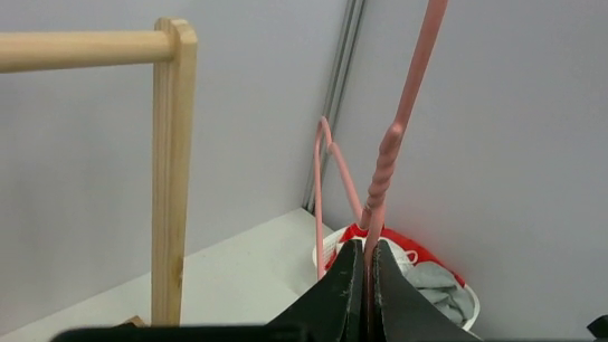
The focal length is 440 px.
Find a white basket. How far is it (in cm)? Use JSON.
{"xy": [331, 241], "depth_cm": 100.2}
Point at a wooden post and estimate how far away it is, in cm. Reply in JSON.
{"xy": [174, 76], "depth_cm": 41.3}
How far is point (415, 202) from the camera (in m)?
1.02
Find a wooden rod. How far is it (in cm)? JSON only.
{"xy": [26, 51], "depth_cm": 31.3}
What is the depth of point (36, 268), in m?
0.69
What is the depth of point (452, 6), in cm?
82.9
